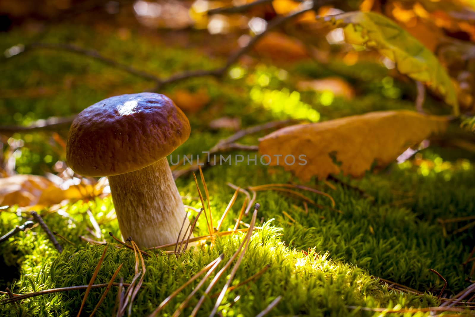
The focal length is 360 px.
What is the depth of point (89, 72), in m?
0.466
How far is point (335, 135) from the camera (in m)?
0.244
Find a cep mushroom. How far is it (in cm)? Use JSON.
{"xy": [134, 161], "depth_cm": 17.8}
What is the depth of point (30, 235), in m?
0.226
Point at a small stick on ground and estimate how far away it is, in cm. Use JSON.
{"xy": [203, 237], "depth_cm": 20.3}
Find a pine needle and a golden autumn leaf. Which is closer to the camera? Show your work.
Pine needle: at (206, 195), depth ≈ 21.6 cm
Golden autumn leaf: at (348, 143), depth ≈ 24.5 cm
Compare the depths: 21.6 < 24.5
Closer: pine needle
